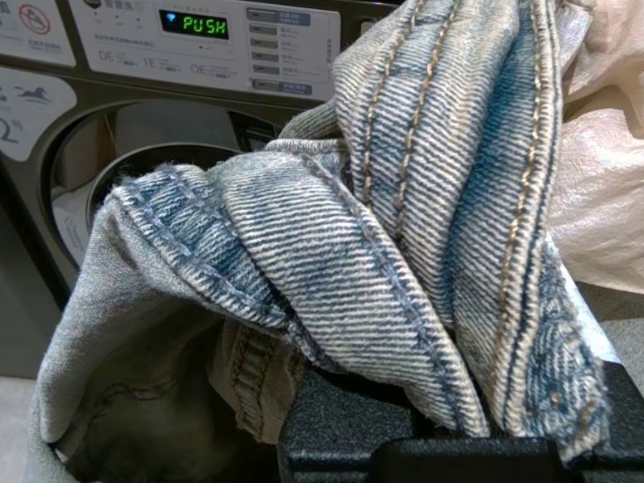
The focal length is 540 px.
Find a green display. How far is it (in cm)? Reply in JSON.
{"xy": [187, 23], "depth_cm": 54.1}
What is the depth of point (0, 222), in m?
0.876
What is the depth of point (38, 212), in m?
0.802
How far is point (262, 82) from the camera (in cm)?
58.1
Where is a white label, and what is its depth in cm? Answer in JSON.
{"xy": [21, 98], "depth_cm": 64.2}
